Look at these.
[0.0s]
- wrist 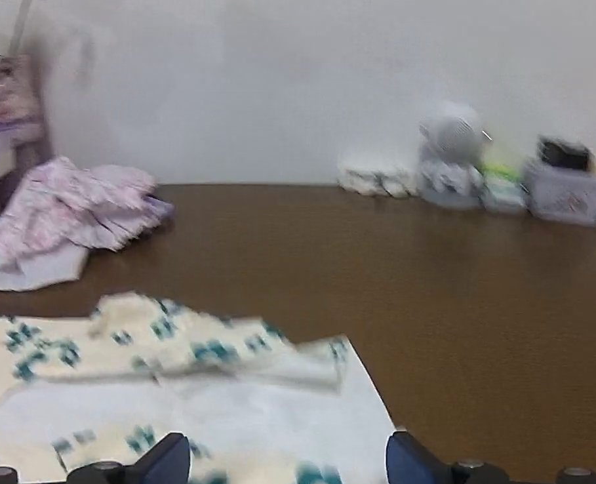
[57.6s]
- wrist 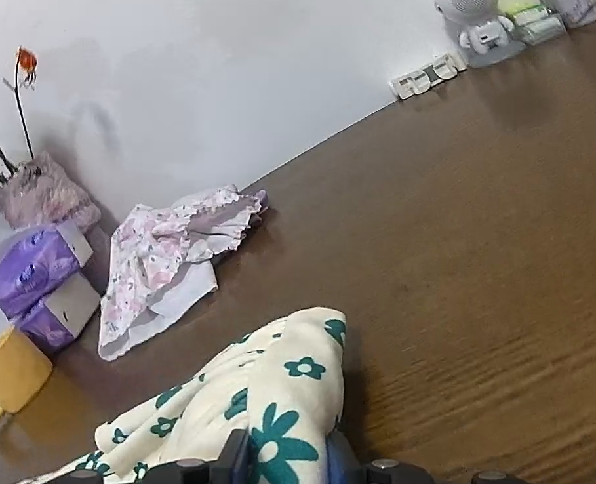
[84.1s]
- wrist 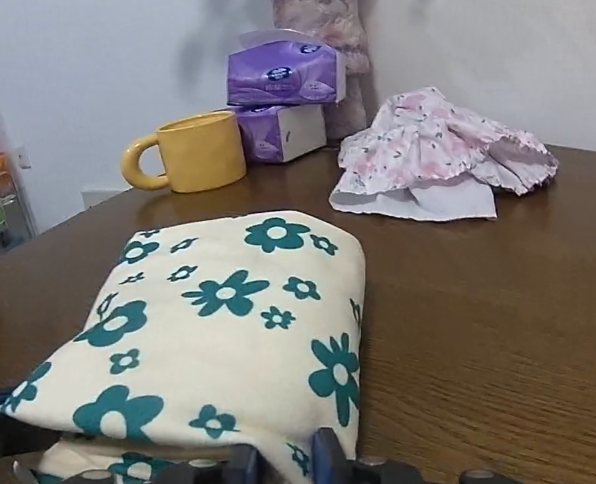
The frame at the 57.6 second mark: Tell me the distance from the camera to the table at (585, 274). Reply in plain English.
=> Around 18.9 centimetres.
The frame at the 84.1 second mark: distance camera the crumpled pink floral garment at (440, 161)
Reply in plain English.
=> It's 42.7 centimetres away.
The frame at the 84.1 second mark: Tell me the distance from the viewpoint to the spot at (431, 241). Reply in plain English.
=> 35.5 centimetres, roughly.
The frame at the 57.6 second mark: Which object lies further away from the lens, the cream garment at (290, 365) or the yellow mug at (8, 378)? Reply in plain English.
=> The yellow mug.
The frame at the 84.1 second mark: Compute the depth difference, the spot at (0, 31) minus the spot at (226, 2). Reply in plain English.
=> The spot at (0, 31) sits 50.3 centimetres further back.
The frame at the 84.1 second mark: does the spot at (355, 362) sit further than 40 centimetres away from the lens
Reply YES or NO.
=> NO
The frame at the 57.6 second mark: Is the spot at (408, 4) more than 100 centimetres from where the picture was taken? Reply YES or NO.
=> NO
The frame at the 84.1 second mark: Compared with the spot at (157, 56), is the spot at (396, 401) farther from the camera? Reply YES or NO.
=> NO
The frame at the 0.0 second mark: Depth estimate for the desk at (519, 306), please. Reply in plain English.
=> I'd say 37.8 centimetres.
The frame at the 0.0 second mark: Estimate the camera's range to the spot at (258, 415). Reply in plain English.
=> Roughly 25.8 centimetres.
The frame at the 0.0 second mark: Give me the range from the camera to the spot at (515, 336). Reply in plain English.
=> I'd say 33.5 centimetres.
